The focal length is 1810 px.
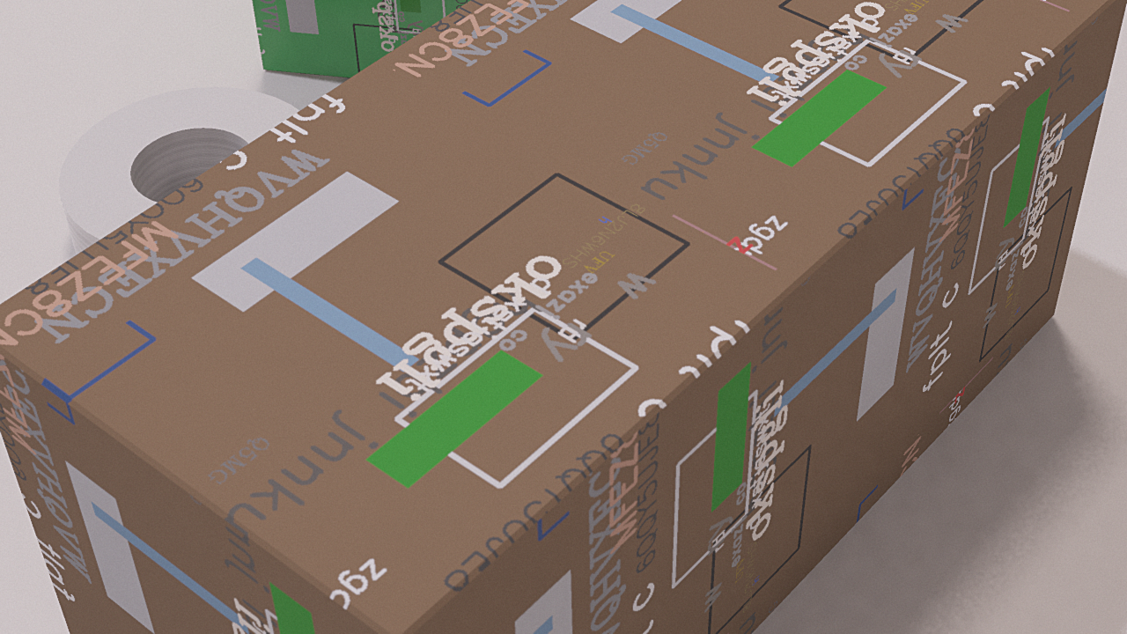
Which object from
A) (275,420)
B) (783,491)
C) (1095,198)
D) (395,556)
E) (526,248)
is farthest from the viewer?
(1095,198)

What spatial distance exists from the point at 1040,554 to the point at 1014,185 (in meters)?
0.081

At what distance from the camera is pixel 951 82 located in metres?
0.356

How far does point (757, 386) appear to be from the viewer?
1.053 ft

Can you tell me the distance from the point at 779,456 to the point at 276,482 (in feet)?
0.348

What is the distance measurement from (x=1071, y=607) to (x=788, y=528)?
0.218ft

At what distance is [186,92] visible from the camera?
19.24 inches

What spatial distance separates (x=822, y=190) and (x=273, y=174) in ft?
0.336

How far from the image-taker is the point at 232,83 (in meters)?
0.523

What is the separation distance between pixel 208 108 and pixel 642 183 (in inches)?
7.36

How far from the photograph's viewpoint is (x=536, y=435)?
29.0cm

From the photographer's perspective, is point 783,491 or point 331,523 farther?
point 783,491

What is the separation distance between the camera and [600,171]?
33.8 cm

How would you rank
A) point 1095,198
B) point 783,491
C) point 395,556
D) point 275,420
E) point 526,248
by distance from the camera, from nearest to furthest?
point 395,556, point 275,420, point 526,248, point 783,491, point 1095,198

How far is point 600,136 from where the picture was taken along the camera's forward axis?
1.133ft

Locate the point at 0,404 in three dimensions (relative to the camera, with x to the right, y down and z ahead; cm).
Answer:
(-10.0, 1.6, 32.1)

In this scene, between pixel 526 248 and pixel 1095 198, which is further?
pixel 1095 198

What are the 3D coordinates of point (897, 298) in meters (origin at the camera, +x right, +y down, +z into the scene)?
(0.066, -0.004, 0.356)

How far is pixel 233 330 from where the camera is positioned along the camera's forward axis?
309mm

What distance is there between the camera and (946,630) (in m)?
0.379

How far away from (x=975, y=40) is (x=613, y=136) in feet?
0.262

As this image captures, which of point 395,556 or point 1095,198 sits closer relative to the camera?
point 395,556

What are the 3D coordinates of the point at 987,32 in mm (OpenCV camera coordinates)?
(86, -58, 368)
